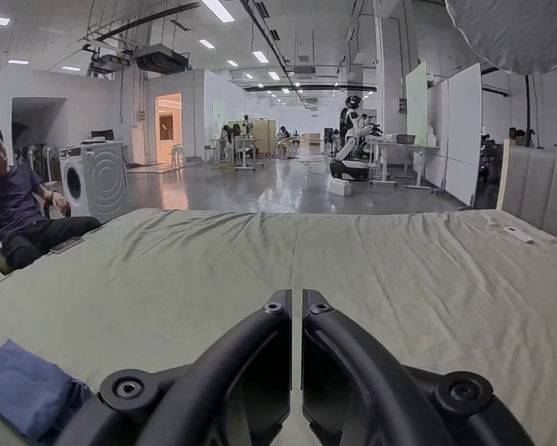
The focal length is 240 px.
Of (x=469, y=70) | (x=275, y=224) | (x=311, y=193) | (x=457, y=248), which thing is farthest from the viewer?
(x=311, y=193)

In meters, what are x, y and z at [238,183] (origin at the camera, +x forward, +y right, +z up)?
(4.389, -0.759, 0.737)

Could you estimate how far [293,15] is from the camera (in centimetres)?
510.7

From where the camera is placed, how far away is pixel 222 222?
38.44 inches

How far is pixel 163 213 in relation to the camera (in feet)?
3.550

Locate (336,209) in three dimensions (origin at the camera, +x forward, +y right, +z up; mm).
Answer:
(2693, 675, 150)

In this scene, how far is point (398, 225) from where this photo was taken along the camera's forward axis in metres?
0.870

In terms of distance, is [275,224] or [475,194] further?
[475,194]

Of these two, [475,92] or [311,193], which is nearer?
[475,92]

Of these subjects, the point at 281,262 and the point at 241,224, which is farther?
the point at 241,224

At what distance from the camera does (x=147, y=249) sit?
0.727 m

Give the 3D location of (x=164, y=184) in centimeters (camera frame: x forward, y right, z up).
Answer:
(440.0, -230.5, 70.3)

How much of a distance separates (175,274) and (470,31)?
1.706 m

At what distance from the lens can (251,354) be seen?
0.239ft

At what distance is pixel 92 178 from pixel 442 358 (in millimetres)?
2748

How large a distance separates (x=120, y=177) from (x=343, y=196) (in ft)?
9.284

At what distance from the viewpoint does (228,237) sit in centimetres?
83.2

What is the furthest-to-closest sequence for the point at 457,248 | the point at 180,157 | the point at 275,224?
the point at 180,157 → the point at 275,224 → the point at 457,248

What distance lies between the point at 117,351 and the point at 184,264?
13.39 inches

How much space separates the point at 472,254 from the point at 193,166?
6589 mm

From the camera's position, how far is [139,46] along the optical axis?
16.335 ft

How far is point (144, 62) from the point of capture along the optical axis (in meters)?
5.091

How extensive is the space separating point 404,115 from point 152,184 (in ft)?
19.672
